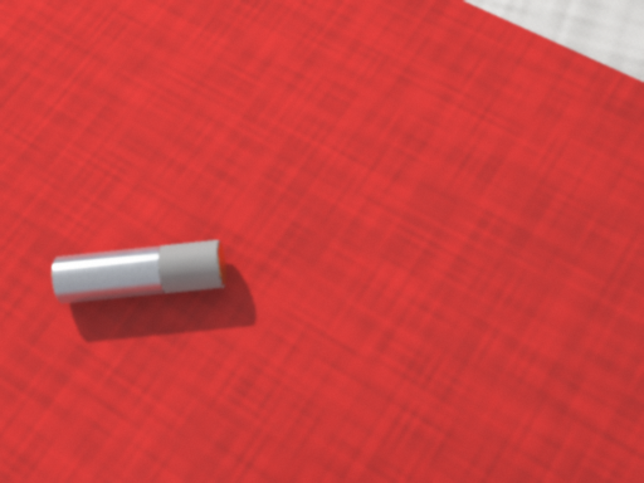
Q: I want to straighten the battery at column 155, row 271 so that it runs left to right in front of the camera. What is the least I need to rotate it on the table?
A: About 4 degrees
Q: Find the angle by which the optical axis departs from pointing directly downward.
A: About 24 degrees
